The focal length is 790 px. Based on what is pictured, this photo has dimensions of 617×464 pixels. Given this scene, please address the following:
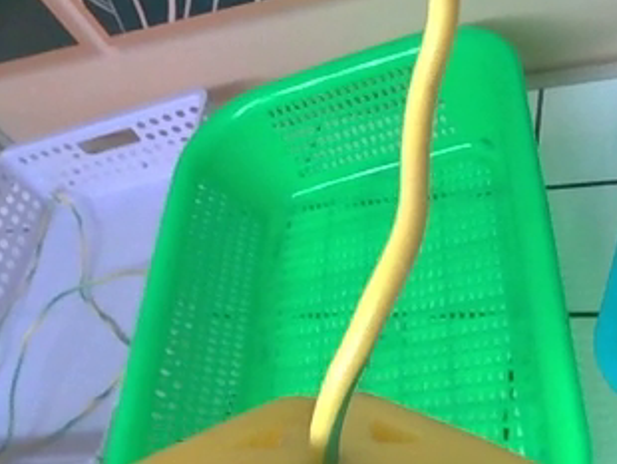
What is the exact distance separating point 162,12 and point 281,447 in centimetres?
67.6

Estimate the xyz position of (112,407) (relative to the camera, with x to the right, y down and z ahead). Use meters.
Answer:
(-0.151, 0.133, 0.621)

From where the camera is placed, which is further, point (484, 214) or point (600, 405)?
point (484, 214)

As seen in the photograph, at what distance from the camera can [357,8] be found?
0.640 meters

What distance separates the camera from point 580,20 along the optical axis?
591 millimetres

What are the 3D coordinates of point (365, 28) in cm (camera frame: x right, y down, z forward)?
(4.8, -17.3, 65.6)

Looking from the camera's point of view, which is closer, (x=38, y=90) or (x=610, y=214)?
(x=610, y=214)

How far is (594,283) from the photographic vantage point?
494mm

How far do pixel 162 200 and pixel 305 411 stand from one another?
674 millimetres

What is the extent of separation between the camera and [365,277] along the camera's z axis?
22.65 inches

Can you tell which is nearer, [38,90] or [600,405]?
[600,405]

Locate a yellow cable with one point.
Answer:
(420, 82)

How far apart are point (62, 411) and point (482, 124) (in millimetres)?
400

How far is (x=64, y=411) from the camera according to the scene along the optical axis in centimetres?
64.4

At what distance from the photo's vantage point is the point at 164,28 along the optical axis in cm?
72.3

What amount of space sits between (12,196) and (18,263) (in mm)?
69

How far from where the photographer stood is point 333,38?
26.58 inches

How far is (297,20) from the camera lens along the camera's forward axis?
2.199 feet
